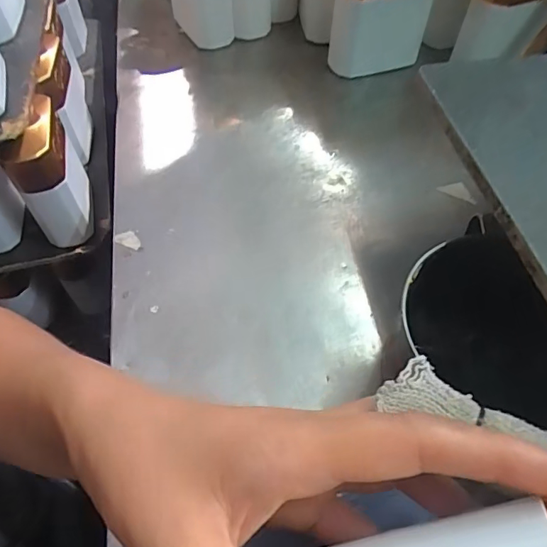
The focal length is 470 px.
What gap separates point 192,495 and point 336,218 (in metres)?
0.316

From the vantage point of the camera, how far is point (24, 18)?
520mm

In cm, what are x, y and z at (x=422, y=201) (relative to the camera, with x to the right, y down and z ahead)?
(14.1, -6.8, 44.1)

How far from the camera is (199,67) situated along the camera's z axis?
542 mm

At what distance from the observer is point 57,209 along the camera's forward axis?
519 millimetres

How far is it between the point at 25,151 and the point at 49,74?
0.140 meters

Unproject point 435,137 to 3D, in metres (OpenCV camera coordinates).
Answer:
(0.162, -0.136, 0.467)

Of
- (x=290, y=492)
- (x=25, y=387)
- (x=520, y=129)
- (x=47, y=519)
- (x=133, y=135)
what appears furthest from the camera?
(x=133, y=135)

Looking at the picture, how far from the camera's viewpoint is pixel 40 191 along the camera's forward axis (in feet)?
1.590

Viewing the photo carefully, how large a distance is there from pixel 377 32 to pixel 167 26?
0.838ft

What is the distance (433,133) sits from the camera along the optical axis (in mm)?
470

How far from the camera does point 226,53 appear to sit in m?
0.533

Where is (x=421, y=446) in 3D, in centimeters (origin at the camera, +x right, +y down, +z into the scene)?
(4.3, 5.0, 13.6)

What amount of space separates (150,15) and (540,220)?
543 millimetres

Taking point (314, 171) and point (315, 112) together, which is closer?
point (314, 171)

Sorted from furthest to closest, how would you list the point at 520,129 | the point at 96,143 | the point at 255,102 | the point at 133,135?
the point at 96,143
the point at 255,102
the point at 133,135
the point at 520,129

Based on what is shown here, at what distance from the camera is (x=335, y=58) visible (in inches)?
22.19

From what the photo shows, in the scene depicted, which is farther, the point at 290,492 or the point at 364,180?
the point at 364,180

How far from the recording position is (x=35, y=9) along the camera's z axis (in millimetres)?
517

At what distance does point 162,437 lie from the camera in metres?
0.158

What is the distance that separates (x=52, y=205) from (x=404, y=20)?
432 mm

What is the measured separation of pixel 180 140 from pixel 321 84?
0.616 ft

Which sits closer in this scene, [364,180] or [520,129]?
[520,129]
